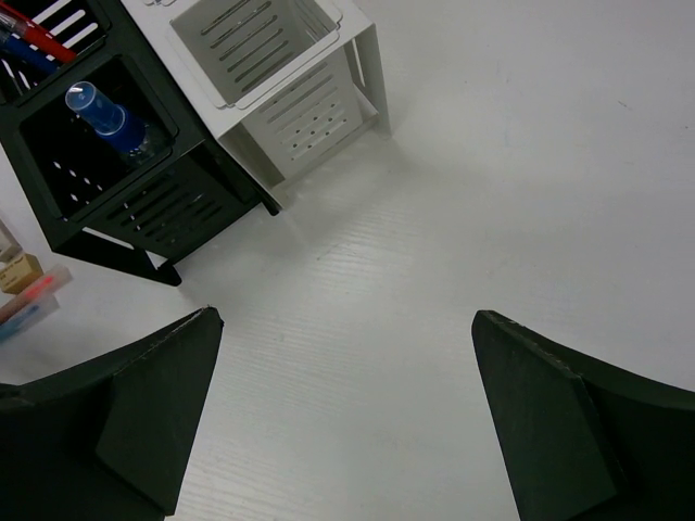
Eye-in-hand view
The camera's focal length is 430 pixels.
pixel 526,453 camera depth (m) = 0.104
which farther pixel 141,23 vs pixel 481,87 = pixel 481,87
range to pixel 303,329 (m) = 0.331
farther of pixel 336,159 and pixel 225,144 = pixel 336,159
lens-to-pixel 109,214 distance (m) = 0.247
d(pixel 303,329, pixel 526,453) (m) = 0.239
